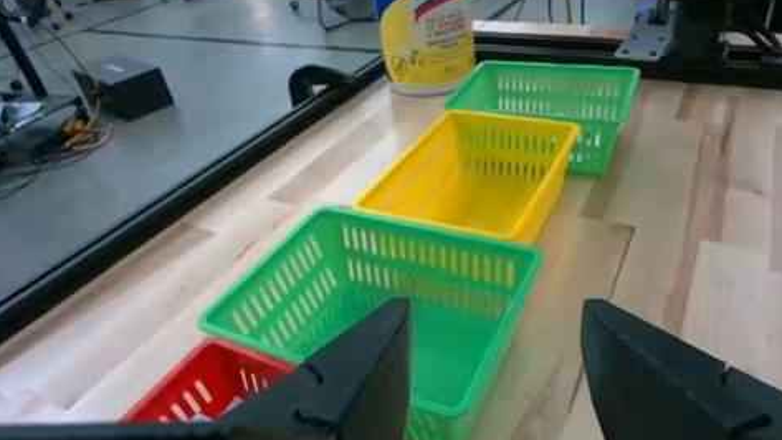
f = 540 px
In this image, is the yellow bin at (475, 179) less than 670 millimetres from the tips of the fingers? Write 1 for yes and 0 for no.
1
Must the end effector translate rightward to align with the red plastic bin at (225, 371)? Write 1 for yes and 0 for no.
0
How far past the fingertips, in the pointing direction, is the red plastic bin at (225, 371)? A rough figure will do. Write numbers in words.
one hundred twenty-six millimetres
